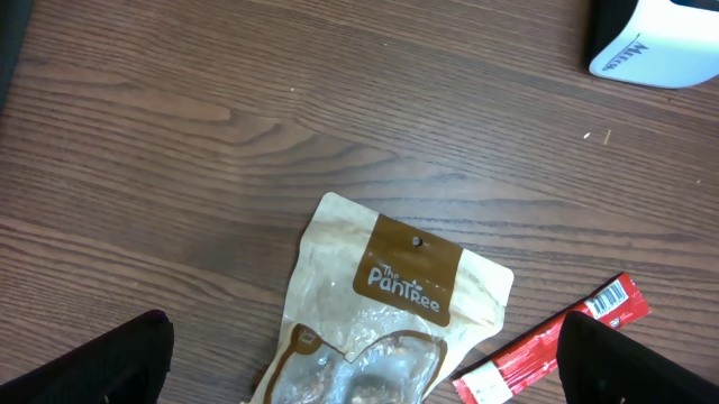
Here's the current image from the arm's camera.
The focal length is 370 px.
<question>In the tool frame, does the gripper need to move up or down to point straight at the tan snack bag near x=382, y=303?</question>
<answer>down</answer>
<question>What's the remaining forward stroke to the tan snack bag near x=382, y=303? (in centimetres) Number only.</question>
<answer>11.9</answer>
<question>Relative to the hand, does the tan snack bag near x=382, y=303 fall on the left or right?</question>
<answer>right</answer>
